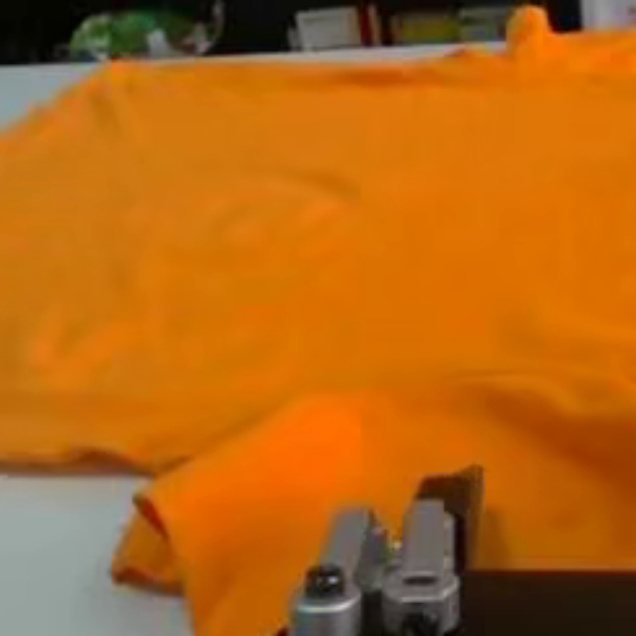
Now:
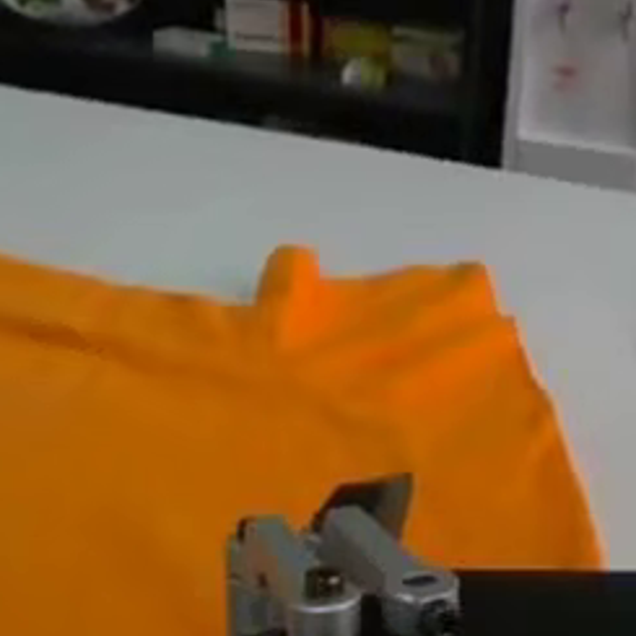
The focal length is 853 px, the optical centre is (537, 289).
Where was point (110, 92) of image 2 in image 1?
hidden
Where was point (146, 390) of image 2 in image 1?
[354, 224]
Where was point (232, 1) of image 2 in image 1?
[303, 18]
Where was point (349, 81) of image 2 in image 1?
hidden
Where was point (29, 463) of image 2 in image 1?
[268, 283]
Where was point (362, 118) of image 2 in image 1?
hidden
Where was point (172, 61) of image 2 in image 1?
hidden
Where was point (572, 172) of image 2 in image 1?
out of view
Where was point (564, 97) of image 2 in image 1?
out of view
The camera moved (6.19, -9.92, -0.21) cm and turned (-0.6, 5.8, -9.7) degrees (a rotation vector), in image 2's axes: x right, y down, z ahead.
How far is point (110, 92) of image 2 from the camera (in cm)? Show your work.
Same point in image 1: hidden, so can't triangulate
Depth by eye ≈ 211.9 cm
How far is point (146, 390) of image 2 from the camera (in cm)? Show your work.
Same point in image 1: (354, 224)
Lens distortion: small
Corrected for the turn = (354, 224) rotated by (0.6, -5.8, 9.7) degrees = (276, 175)
Disparity in y = 175 - 390 = -215 px
Pixels from centre = 175 - 289 = -114 px
Depth = (focal length × move down - pixels from centre × move ahead) / disparity = (853 × (-9.92) - (-114) × (-0.21)) / (-215) = (-8461.76 - 23.94) / (-215) = -8485.7 / (-215) = 39.5 cm
